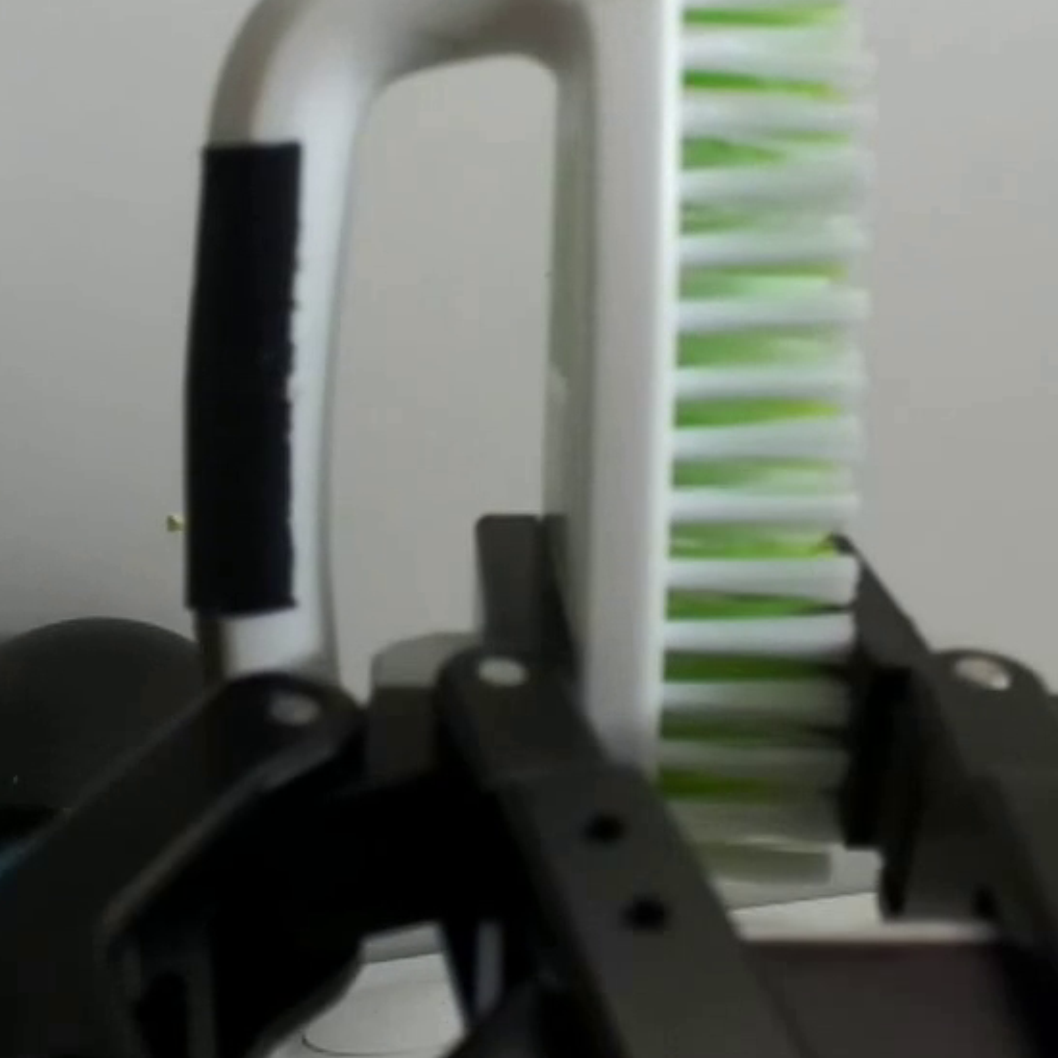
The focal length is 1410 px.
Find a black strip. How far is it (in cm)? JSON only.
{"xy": [237, 408], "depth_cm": 13.7}
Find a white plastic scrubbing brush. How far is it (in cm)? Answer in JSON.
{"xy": [681, 18], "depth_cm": 13.2}
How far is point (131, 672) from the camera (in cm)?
36.5
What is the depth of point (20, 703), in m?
0.35
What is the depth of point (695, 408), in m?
0.14
